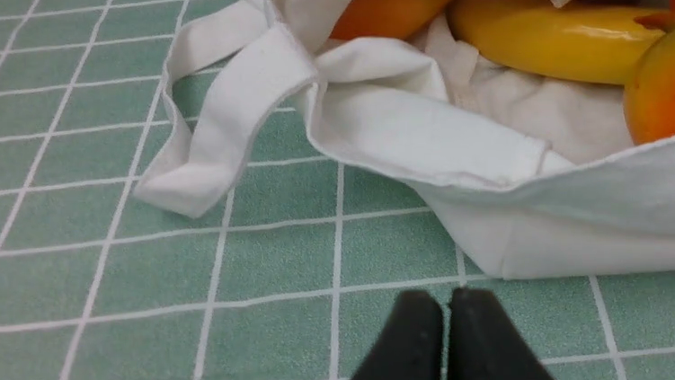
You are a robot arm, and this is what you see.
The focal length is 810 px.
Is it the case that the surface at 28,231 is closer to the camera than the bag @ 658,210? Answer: nope
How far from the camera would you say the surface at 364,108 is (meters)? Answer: 0.312 m
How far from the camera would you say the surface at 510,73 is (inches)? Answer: 15.2 in
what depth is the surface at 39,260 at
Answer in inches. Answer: 14.5 in
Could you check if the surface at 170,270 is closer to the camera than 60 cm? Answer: yep
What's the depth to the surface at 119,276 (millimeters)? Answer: 353 mm
